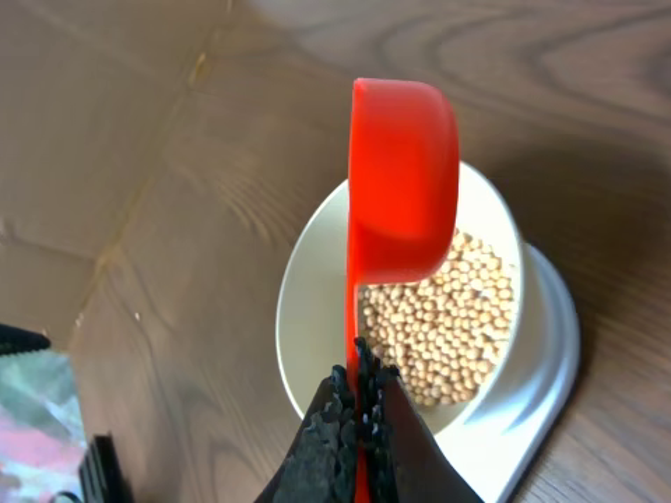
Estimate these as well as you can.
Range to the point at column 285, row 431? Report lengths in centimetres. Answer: 41.2 cm.
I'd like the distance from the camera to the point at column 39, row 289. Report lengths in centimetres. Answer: 88.8 cm.
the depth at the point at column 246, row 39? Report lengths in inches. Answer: 29.8 in.
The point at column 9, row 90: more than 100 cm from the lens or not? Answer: No.
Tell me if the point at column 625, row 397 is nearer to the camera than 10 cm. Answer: No.
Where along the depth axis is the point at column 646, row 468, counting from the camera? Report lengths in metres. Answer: 0.222 m.
